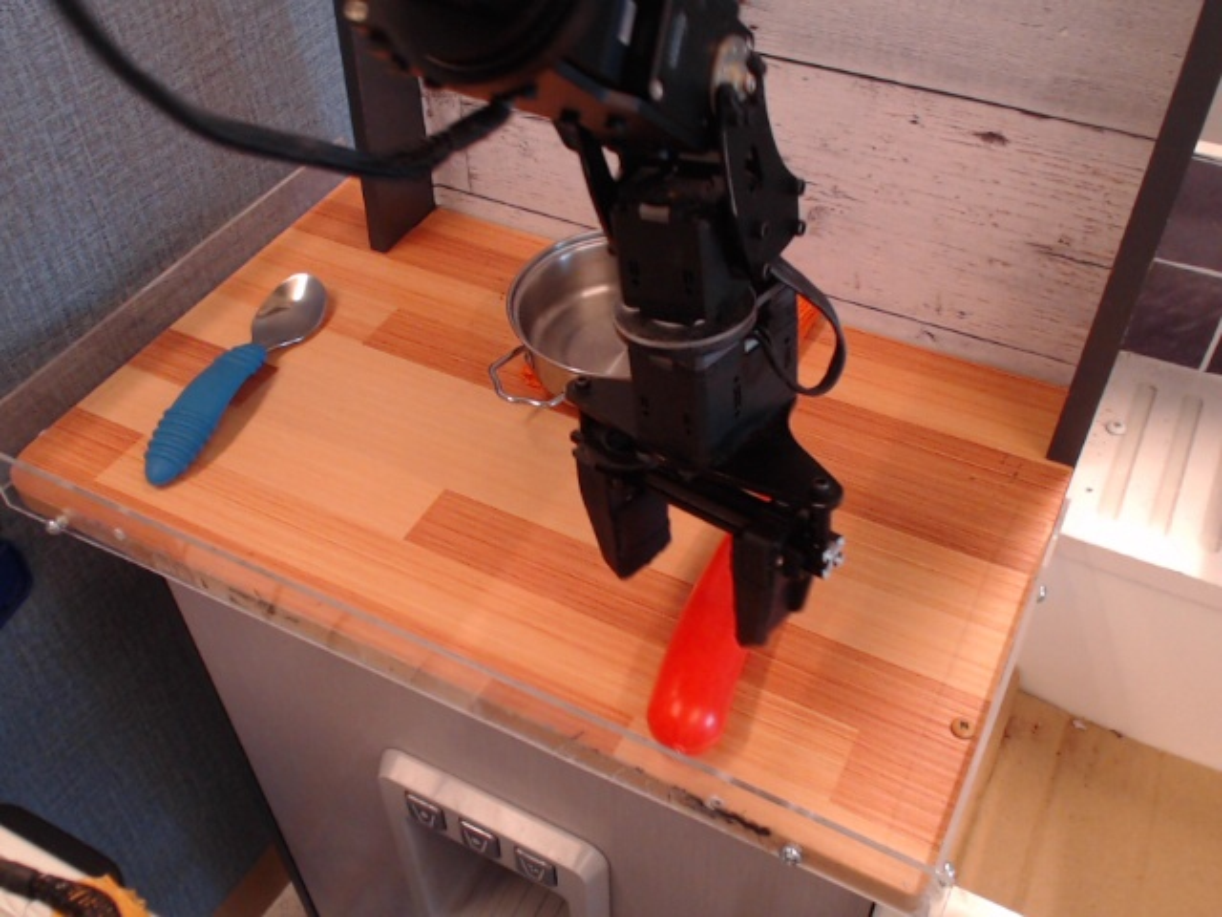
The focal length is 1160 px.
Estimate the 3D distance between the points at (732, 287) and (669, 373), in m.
0.029
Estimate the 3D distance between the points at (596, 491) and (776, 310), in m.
0.086
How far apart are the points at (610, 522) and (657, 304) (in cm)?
9.3
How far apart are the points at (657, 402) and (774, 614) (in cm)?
7.4
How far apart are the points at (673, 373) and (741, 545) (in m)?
0.054
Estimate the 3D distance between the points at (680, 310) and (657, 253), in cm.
1.7
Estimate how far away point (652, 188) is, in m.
0.301
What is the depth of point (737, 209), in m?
0.286
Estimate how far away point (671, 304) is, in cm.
30.9
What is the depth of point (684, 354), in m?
0.308
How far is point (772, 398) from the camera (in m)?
0.348
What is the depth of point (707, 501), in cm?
35.2
